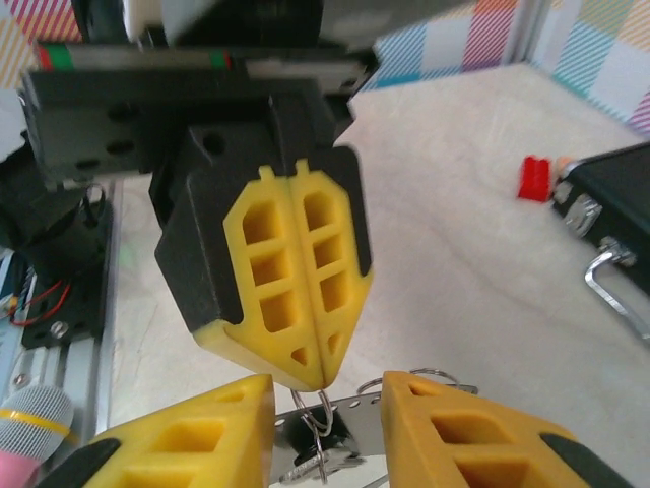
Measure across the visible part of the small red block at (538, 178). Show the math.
Physical size: about 3.3 cm
Edges: (520, 177), (549, 180)
Apparent size = sqrt((549 - 520)^2 + (180 - 177)^2) = 29 px
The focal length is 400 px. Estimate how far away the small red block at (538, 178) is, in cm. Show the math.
Distance from the camera = focal length * physical size / apparent size = 400 * 3.3 / 29 = 45.5 cm
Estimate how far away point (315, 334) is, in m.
0.110
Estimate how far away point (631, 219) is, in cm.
36.4
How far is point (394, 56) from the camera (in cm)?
70.9
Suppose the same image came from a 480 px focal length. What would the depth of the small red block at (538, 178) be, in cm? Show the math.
Distance from the camera = focal length * physical size / apparent size = 480 * 3.3 / 29 = 54.6 cm
